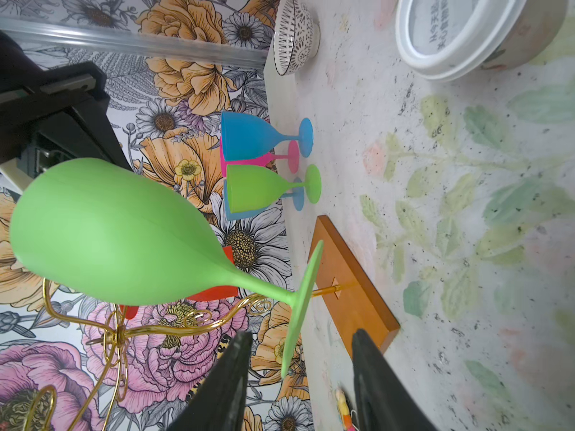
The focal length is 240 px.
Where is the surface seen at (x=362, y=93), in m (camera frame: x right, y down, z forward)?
(0.101, -0.153, 0.313)

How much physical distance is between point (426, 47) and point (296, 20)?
11.49 inches

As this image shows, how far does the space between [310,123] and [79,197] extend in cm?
40.6

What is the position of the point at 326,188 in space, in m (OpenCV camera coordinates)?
(0.072, -0.048, 0.436)

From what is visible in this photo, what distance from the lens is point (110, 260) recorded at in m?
0.134

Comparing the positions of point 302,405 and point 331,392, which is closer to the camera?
point 331,392

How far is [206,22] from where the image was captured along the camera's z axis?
67.4 cm

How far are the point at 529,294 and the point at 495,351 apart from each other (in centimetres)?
5.7

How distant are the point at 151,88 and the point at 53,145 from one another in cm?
65.0

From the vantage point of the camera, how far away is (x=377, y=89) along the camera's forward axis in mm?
287

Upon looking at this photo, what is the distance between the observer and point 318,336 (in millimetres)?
544

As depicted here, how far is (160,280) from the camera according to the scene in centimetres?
13.9

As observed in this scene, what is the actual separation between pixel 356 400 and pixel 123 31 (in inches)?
36.14

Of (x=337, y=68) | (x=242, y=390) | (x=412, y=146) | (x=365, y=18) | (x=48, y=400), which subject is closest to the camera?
(x=242, y=390)

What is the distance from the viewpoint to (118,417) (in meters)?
0.570

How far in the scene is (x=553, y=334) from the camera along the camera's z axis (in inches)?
6.04

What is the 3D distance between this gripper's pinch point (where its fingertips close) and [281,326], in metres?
0.646

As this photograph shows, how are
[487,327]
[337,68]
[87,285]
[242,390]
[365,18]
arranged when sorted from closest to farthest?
[242,390]
[87,285]
[487,327]
[365,18]
[337,68]

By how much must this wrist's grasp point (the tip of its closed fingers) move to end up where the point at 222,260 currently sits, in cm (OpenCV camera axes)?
(-4.2, -2.3, 5.0)

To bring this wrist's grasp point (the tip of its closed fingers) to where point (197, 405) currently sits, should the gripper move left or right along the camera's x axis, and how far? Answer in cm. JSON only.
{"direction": "left", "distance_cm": 2.7}

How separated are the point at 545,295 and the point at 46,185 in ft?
1.023

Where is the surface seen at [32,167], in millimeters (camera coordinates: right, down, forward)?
(-185, -33, 188)

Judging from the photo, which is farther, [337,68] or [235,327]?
[235,327]

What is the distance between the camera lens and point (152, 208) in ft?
0.461

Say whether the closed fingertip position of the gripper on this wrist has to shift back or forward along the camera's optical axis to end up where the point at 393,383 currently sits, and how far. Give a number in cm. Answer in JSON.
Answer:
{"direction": "back", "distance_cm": 2.9}

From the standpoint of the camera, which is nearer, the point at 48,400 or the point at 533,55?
the point at 533,55

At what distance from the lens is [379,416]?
67 mm
